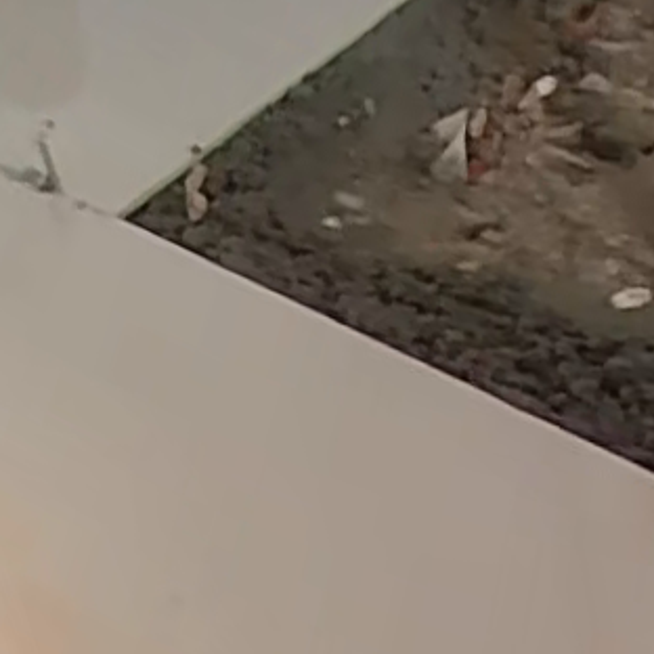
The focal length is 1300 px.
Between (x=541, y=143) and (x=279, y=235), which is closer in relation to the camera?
(x=279, y=235)

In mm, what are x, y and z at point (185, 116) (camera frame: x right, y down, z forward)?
(-153, -228, 1389)

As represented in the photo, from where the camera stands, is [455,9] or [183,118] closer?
[455,9]

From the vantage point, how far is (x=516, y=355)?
0.718 m

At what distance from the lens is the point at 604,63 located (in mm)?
995

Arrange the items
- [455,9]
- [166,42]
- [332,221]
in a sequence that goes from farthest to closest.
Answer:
[166,42] > [455,9] > [332,221]

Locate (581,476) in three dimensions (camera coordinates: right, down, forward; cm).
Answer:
(12.8, 7.5, 67.5)

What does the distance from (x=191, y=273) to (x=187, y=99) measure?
651 millimetres

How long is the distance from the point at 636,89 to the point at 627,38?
0.175ft

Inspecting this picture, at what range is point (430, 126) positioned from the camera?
3.052ft

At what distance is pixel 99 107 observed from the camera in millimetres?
1413

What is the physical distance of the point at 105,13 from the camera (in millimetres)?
1334

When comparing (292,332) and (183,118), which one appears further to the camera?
(183,118)

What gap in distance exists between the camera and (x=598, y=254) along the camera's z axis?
849mm

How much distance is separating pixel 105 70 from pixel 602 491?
0.876 m

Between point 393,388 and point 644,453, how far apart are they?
13.6cm

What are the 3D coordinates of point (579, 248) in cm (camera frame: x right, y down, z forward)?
(16.2, -5.1, 85.3)

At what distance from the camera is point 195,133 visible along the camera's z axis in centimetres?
139.4

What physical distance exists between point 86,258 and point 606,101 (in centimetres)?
40.4

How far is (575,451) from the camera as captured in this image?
2.196 ft

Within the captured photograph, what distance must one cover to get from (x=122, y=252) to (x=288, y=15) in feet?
1.851

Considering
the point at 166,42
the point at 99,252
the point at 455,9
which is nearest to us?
the point at 99,252

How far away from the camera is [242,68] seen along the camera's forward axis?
1.341m
